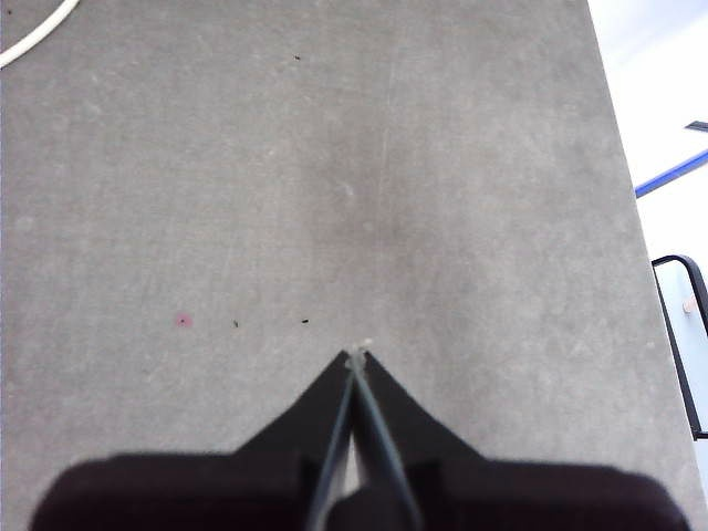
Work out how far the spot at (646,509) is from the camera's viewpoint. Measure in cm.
about 5.4cm
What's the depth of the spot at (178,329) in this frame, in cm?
about 35.7cm
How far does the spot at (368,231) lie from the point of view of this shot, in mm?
about 433mm
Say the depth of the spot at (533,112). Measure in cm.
about 54.6cm
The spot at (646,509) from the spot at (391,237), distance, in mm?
about 388mm
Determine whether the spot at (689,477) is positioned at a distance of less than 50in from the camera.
yes
